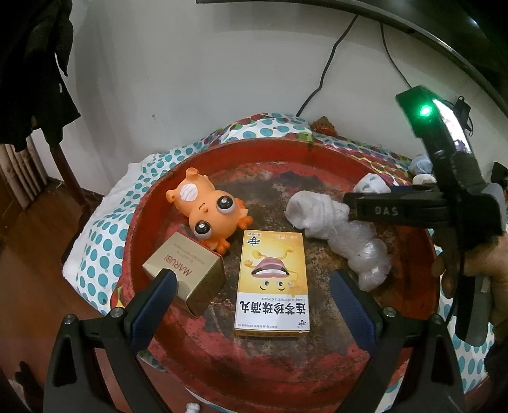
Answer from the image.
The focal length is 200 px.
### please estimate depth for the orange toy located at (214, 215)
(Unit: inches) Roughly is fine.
~7 inches

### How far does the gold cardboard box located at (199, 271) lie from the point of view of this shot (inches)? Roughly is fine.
~5 inches

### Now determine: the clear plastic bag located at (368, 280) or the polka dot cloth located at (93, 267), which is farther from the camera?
the polka dot cloth

